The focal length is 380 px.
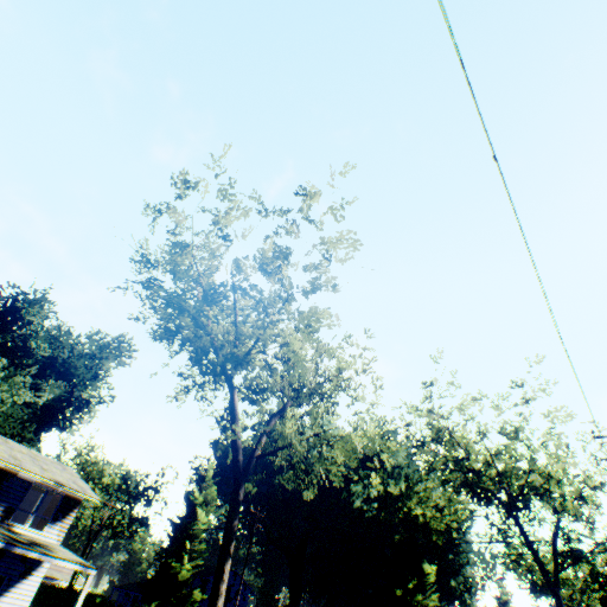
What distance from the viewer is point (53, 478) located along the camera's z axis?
24526 mm

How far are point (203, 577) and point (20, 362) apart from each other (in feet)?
139

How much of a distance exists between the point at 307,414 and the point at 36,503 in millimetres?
21553

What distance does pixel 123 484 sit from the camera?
208ft

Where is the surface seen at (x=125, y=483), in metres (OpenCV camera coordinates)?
(-29.54, 29.55, 63.60)

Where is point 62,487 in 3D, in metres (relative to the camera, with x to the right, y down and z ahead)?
(-15.97, 12.14, 25.36)

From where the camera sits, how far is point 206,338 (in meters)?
21.3

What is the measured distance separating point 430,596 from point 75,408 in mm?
53796

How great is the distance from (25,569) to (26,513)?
5.80 m

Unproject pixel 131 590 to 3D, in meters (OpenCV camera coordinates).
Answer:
(-26.59, 44.07, 60.06)

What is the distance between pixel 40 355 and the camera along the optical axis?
44606mm

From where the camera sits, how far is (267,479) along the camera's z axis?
2591 inches

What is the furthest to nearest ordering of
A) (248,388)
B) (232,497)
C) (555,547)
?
(555,547)
(248,388)
(232,497)

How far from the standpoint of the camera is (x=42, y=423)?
39.0 m

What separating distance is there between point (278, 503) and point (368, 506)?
13.8 m

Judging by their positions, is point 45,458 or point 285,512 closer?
point 45,458

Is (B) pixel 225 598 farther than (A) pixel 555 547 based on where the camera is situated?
Yes

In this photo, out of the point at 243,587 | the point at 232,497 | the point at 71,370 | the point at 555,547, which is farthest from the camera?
the point at 243,587

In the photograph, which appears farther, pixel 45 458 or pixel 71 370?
pixel 71 370

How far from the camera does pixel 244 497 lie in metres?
66.3

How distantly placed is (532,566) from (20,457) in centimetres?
5798

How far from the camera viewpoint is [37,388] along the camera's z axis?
126 ft

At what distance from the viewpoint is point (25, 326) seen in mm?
45348
